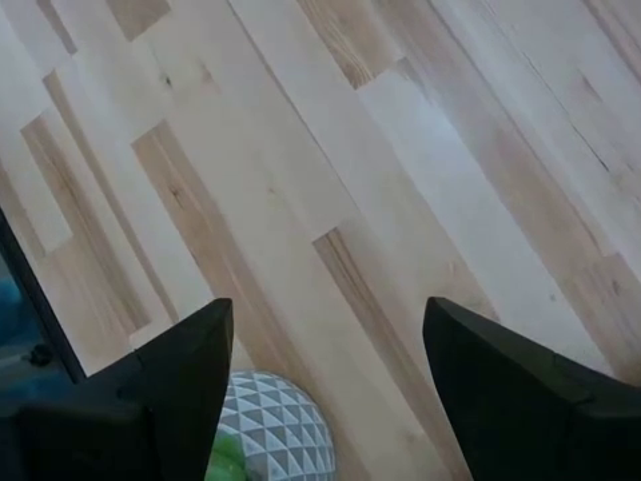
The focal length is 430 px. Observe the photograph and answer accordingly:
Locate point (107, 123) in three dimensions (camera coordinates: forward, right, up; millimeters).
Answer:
(360, -184, 101)

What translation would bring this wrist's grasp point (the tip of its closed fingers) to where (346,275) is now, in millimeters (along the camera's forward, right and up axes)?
(219, 16, -7)

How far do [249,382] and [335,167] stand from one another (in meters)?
0.17

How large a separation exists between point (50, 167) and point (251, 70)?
202 millimetres

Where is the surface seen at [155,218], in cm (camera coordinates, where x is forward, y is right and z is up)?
(35.3, -13.8, 1.8)

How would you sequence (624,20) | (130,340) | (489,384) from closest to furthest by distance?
(489,384)
(624,20)
(130,340)

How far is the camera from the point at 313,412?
1.012 ft

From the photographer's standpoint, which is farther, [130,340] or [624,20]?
[130,340]

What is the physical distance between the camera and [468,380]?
0.09m

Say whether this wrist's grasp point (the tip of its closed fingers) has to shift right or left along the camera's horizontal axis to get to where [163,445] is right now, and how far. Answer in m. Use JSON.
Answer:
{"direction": "left", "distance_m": 0.026}

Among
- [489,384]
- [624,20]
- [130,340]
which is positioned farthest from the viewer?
[130,340]

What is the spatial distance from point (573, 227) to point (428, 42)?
166 millimetres

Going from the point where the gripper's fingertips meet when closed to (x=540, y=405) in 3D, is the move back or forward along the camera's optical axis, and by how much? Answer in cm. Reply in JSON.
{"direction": "back", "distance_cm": 4.4}

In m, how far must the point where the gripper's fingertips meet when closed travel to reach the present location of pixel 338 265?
0.22

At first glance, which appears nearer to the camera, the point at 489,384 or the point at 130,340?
the point at 489,384

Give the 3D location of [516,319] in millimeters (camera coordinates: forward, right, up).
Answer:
(310, 136, -56)

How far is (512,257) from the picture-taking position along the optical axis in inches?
12.23

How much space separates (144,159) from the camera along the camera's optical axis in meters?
0.35

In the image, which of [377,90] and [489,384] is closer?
[489,384]

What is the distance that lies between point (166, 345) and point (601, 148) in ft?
1.06

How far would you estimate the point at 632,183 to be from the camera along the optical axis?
29.9 centimetres

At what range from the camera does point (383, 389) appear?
0.32 m

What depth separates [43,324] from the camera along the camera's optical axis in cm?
36.9

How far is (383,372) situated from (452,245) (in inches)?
4.16

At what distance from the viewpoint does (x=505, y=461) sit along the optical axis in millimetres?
75

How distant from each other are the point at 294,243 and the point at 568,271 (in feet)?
0.63

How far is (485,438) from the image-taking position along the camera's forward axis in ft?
0.27
